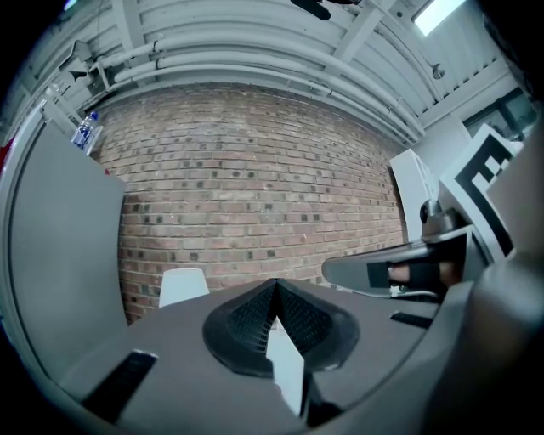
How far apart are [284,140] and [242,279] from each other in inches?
33.25

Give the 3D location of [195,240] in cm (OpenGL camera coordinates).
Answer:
(-35.9, -12.2, -53.5)

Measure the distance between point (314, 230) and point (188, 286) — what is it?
0.64 meters

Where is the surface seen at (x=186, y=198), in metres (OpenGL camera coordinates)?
(-0.428, 0.080, -0.559)

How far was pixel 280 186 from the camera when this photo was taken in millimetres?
695

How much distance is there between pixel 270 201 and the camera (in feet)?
2.18

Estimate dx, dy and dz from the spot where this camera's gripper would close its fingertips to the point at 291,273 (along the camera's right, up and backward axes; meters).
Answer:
(0.084, -0.245, -0.507)

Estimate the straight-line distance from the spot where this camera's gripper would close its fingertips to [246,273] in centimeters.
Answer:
52.2

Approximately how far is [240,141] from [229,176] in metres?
0.24

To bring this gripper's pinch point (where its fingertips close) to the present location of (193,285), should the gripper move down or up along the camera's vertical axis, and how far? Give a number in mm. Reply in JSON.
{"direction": "down", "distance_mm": 191}

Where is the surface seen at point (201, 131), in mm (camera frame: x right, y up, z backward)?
(-445, 511, -644)

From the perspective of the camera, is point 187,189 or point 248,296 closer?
point 248,296

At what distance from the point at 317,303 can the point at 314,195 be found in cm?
73.0

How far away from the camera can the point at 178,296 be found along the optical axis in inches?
12.59

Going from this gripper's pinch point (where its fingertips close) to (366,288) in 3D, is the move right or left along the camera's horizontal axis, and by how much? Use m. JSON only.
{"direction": "right", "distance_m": 0.072}

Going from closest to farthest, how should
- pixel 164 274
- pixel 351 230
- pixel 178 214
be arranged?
pixel 164 274 < pixel 178 214 < pixel 351 230

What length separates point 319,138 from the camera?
86.6cm

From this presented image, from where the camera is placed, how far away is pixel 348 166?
883 mm

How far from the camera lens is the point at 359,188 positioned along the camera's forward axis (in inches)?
34.05

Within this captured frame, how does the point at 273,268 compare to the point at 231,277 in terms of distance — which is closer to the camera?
the point at 231,277

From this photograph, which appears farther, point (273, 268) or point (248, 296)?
point (273, 268)

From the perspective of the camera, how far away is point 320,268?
659 mm

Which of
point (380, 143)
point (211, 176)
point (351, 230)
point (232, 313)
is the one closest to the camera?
point (232, 313)

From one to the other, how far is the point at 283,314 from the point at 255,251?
52.3 centimetres

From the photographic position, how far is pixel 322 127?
0.91 m

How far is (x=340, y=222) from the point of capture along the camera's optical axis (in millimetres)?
753

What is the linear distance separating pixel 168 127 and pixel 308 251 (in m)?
1.15
